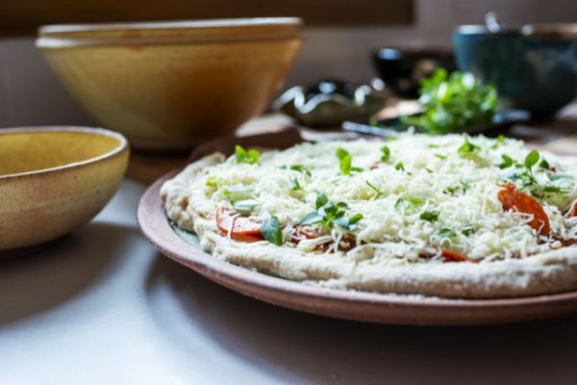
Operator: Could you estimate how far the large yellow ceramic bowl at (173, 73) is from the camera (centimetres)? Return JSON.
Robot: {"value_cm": 107.0}
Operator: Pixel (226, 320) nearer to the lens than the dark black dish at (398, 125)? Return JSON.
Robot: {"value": true}
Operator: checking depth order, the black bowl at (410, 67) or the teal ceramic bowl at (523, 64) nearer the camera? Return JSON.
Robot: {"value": "teal ceramic bowl"}
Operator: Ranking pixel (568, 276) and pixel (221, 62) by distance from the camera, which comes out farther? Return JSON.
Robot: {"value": "pixel (221, 62)"}
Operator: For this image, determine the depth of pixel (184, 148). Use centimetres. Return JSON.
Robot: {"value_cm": 115.5}
